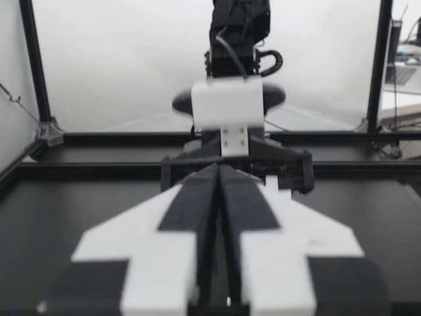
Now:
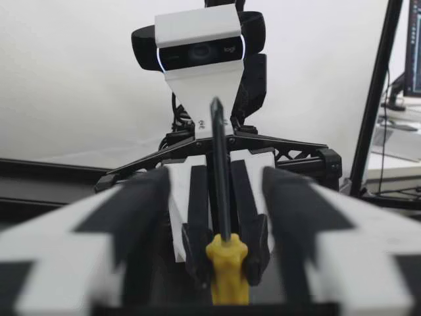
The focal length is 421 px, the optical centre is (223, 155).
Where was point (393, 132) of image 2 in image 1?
[416, 70]
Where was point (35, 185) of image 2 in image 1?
[101, 151]
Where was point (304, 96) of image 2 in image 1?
[319, 50]
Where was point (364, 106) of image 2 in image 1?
[373, 53]
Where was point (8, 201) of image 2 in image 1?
[85, 165]
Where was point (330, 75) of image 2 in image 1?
[340, 28]
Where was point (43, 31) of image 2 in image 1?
[89, 23]
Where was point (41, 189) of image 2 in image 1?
[107, 154]
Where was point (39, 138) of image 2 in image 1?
[98, 113]
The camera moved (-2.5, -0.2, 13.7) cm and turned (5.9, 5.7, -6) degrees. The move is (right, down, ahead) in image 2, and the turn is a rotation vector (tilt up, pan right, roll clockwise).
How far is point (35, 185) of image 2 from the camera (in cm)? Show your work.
In image 1: (101, 151)
Lens distortion: small
With the camera's turn undone = (101, 151) rotated by (-5.9, -5.7, 6) degrees = (53, 180)
Shift in x = 53 - 35 = 18 px
Pixels from centre = 53 - 223 = -170 px
Depth = (focal length · move right - pixels from centre · move ahead) / shift = (421 · (-2.5) - (-170) · 13.7) / 18 = (-1052.5 - (-2329)) / 18 = 1276.5 / 18 = 70.9 cm
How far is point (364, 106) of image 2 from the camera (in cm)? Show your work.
In image 1: (373, 53)
Lens distortion: small
With the camera's turn undone = (373, 53) rotated by (-5.9, -5.7, 6) degrees = (332, 113)
Shift in x = 332 - 364 = -32 px
Pixels from centre = 332 - 223 = 109 px
Depth = (focal length · move right - pixels from centre · move ahead) / shift = (421 · (-2.5) - 109 · 13.7) / (-32) = (-1052.5 - 1493.3) / (-32) = -2545.8 / (-32) = 79.6 cm
